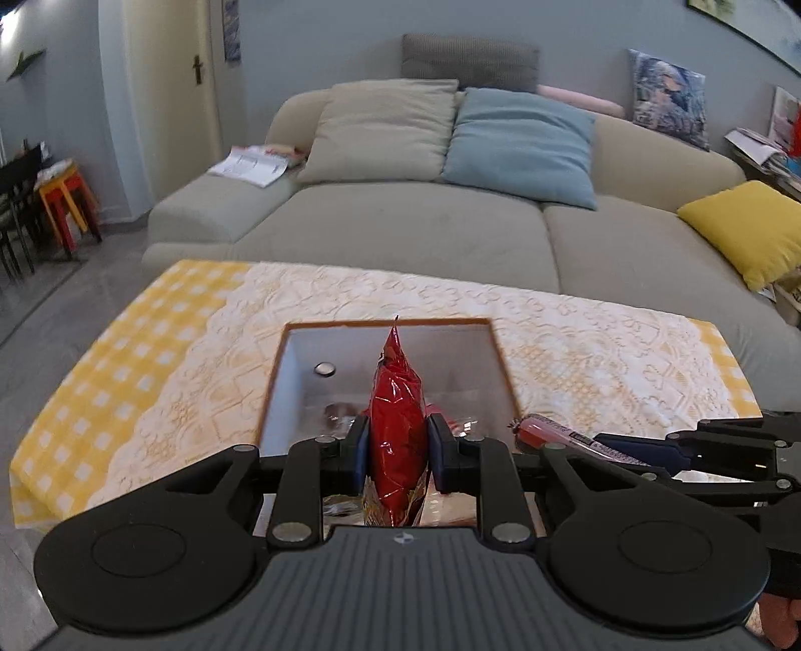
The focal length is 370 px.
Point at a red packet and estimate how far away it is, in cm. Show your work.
Pixel: (398, 426)
Endpoints: (369, 421), (426, 423)
Span in pixels = √((426 − 369)² + (423 − 421)²) = 57 px
True span ≈ 2.0 cm
Depth = focal length × true span / span in pixels = 370 × 2.0 / 57 = 13.0 cm
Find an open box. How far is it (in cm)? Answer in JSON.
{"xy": [501, 371], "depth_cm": 31.4}
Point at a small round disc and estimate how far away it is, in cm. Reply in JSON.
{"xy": [324, 369], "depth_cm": 39.2}
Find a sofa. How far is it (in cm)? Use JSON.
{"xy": [401, 236], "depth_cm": 73.9}
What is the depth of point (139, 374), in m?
0.45
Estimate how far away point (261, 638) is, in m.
0.04
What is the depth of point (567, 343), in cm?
49.9
